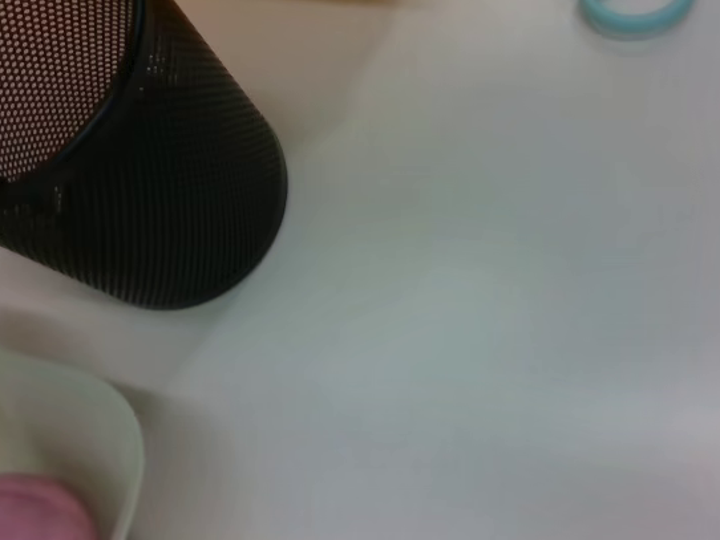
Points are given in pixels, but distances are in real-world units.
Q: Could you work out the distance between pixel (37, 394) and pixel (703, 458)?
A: 17.6 centimeters
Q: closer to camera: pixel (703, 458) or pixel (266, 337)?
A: pixel (703, 458)
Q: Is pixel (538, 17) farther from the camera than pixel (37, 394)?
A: yes
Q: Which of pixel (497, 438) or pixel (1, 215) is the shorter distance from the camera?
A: pixel (1, 215)
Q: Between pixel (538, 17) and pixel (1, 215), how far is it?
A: 17.5 centimeters
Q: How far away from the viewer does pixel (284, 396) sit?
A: 24.6 centimeters
